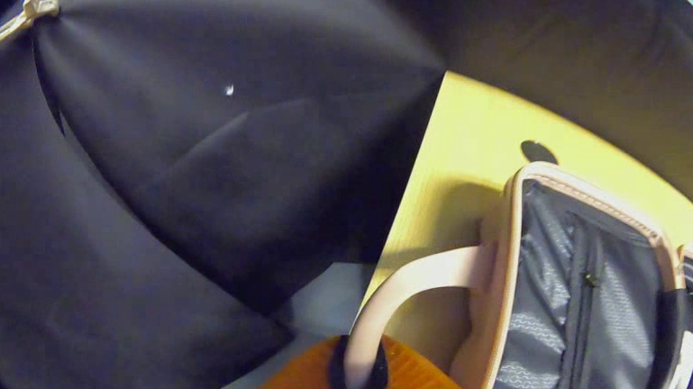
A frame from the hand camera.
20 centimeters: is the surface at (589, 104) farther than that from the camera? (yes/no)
Yes.

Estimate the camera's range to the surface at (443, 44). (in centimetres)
About 38.7 centimeters.

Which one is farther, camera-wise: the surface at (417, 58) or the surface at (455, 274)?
The surface at (417, 58).

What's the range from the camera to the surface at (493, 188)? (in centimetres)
About 29.4 centimeters.

